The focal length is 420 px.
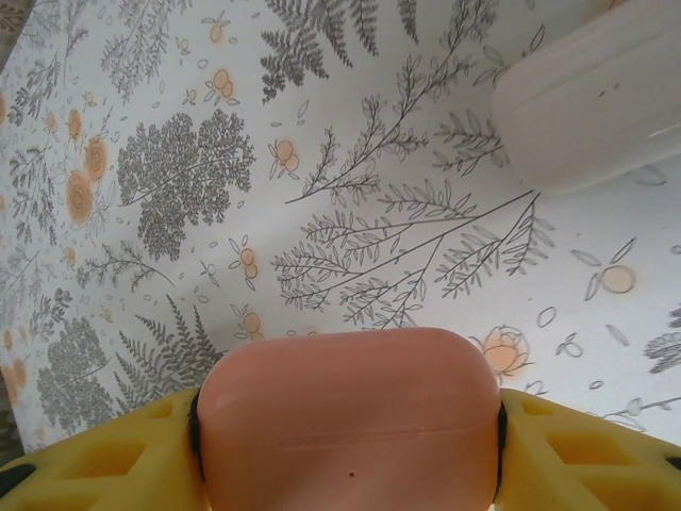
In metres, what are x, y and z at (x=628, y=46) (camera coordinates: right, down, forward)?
(0.076, -0.056, 0.110)

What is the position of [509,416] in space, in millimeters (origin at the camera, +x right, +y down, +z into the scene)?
(31, 30, 77)

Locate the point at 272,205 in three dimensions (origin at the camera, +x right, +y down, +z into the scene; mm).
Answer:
(-36, -25, 213)

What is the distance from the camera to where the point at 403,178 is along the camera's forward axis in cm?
17.2

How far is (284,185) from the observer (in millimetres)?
207

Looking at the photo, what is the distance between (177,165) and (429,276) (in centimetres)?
17.0

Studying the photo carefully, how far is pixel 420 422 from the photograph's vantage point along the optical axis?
0.234 feet

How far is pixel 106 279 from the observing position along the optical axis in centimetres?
31.3

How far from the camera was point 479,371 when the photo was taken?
0.245ft

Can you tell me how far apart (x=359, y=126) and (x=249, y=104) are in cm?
6.8

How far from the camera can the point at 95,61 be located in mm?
288

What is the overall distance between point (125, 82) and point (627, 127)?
0.930ft

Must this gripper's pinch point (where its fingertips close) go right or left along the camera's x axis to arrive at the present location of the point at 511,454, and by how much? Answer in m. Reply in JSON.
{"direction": "right", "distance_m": 0.029}

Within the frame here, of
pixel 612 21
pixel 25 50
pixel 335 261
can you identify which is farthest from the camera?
pixel 25 50

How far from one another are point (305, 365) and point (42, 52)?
389mm

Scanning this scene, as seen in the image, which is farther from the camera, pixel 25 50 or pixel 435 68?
pixel 25 50

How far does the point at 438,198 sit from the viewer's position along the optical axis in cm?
16.5

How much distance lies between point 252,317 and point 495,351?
0.130 m

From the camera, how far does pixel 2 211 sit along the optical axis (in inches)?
16.11

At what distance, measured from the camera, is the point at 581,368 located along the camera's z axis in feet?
0.472

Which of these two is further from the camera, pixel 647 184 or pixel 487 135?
pixel 487 135

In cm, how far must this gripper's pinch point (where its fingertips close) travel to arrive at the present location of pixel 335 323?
10.7

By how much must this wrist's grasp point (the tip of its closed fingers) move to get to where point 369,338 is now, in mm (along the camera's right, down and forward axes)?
(4, -20, -15)

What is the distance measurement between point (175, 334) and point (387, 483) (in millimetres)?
233

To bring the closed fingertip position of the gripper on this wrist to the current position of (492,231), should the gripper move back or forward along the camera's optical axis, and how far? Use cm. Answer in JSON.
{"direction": "forward", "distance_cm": 6.2}

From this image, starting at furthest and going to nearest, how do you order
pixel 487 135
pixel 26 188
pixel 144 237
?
pixel 26 188
pixel 144 237
pixel 487 135

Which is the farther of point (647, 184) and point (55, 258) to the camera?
point (55, 258)
